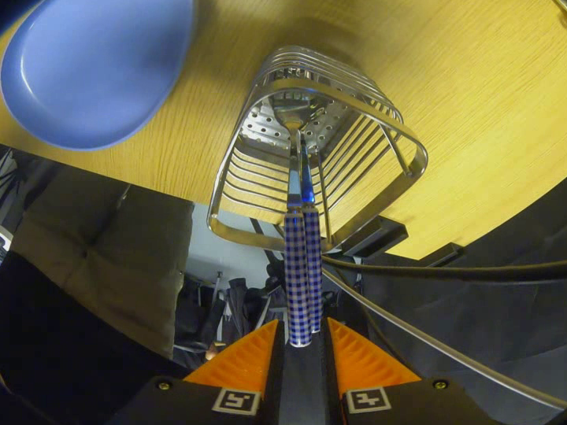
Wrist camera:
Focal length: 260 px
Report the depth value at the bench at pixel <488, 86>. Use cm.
about 13.8 centimetres
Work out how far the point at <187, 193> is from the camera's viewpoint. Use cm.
about 26.6 centimetres
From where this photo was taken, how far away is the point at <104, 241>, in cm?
about 36.9 centimetres
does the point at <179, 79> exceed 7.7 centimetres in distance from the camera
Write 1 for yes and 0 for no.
1
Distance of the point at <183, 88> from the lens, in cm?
about 16.8 centimetres
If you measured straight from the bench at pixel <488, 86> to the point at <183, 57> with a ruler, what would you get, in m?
about 0.233 metres
